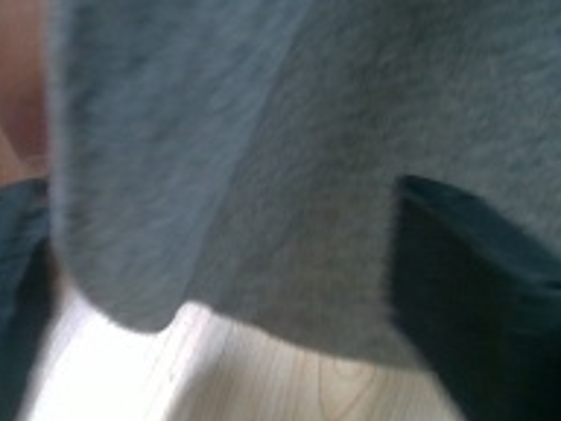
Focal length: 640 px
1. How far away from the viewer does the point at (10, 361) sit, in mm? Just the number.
74
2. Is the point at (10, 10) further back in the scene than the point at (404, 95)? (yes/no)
yes
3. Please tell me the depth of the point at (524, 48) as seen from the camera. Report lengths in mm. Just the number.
140
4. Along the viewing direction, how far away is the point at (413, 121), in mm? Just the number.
145
